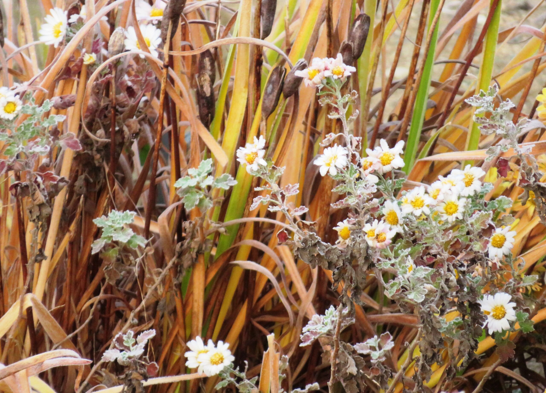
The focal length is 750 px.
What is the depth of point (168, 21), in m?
0.79
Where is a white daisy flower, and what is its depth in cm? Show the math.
Pixel: (498, 311)
Endpoints: (497, 293), (500, 331)
Size in pixels = sqrt((500 - 497)**2 + (331 - 293)**2) = 38 px
Real size ~ 3.7 cm
Depth = focal length * real size / size in pixels = 750 * 3.7 / 38 = 73.0 cm
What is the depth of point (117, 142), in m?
0.86
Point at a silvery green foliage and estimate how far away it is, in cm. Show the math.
Pixel: (201, 186)
Endpoints: (181, 197), (227, 173)
Size in pixels = sqrt((227 - 181)**2 + (197 - 173)**2) = 52 px
Real size ~ 5.3 cm
Depth = focal length * real size / size in pixels = 750 * 5.3 / 52 = 76.4 cm
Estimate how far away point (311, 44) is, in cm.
88.2
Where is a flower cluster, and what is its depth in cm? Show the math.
Pixel: (325, 71)
Endpoints: (296, 76), (354, 67)
Size in pixels = sqrt((354 - 296)**2 + (76 - 67)**2) = 59 px
Real size ~ 5.7 cm
Depth = focal length * real size / size in pixels = 750 * 5.7 / 59 = 72.5 cm
